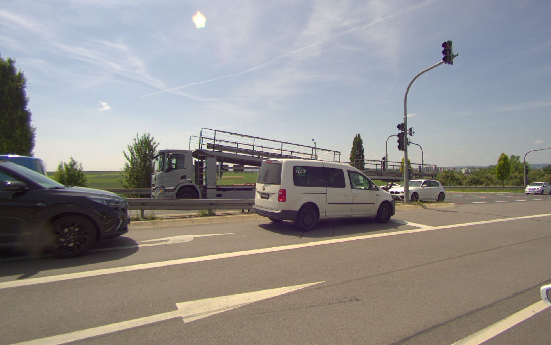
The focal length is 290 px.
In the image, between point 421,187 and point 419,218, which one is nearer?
point 419,218

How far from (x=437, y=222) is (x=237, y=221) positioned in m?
6.15

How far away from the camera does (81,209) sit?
193 inches

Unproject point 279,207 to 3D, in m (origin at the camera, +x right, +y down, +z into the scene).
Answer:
(0.10, 0.84, 7.16)

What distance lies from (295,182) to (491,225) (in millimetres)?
6158

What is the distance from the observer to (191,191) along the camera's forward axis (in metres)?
14.0

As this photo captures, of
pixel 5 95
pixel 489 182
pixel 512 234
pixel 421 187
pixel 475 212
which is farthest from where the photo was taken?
pixel 489 182

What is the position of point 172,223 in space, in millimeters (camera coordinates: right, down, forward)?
(-2807, 1340, 7823)

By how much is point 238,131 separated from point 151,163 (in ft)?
45.7

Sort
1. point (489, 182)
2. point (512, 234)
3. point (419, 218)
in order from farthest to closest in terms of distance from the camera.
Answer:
point (489, 182)
point (419, 218)
point (512, 234)

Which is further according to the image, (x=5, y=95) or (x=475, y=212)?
(x=5, y=95)

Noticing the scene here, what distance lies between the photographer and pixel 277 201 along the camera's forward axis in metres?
7.21

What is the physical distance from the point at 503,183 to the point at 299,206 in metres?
57.1

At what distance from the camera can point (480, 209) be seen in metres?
12.3

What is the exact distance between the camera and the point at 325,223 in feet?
26.6

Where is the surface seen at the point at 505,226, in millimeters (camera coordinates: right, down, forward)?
(6700, 1516, 8263)

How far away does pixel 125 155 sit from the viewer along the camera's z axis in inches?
937

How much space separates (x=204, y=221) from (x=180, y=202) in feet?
3.44

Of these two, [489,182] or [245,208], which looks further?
[489,182]

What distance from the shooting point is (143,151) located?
948 inches

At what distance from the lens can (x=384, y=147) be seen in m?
27.5

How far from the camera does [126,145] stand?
978 inches

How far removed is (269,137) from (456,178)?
5590 cm
